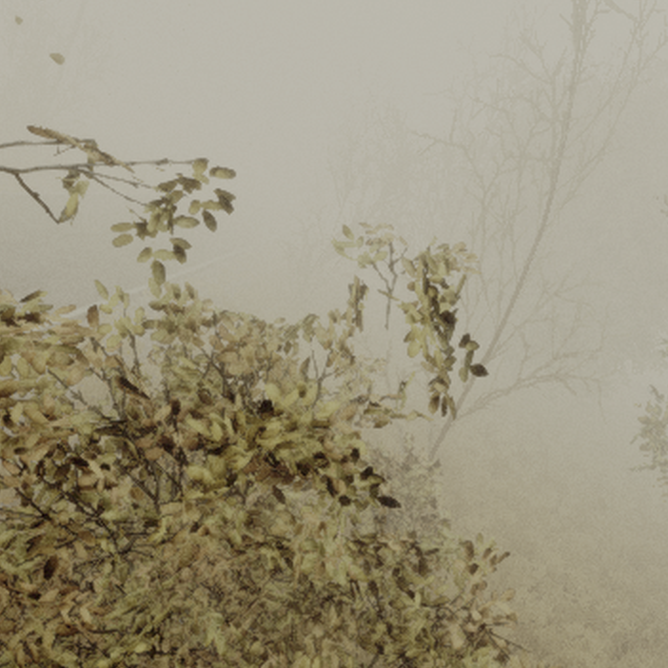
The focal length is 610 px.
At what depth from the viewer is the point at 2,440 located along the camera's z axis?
9.56 feet

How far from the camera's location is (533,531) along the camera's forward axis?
14.4 m

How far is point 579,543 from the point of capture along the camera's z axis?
14608mm

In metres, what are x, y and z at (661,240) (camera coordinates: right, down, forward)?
(14.06, -4.01, 24.19)

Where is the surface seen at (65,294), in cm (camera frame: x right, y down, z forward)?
(-679, -108, 1703)

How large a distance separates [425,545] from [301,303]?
21.2 metres

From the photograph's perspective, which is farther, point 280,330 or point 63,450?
point 280,330

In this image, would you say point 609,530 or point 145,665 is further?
point 609,530

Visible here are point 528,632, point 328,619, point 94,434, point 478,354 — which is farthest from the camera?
point 478,354

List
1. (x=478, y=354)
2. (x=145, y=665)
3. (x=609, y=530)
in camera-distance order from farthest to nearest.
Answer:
(x=478, y=354) > (x=609, y=530) > (x=145, y=665)

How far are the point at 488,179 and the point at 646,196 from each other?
9324 mm

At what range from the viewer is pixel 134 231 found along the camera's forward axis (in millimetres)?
27069

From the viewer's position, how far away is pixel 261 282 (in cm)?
2783

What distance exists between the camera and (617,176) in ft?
83.3

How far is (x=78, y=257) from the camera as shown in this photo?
20322 millimetres

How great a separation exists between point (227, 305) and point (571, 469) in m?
12.8

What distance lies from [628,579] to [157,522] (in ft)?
42.9

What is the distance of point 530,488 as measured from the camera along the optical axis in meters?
16.4

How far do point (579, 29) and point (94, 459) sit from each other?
12.1 metres

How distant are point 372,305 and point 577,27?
78.2ft

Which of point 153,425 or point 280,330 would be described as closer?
point 153,425
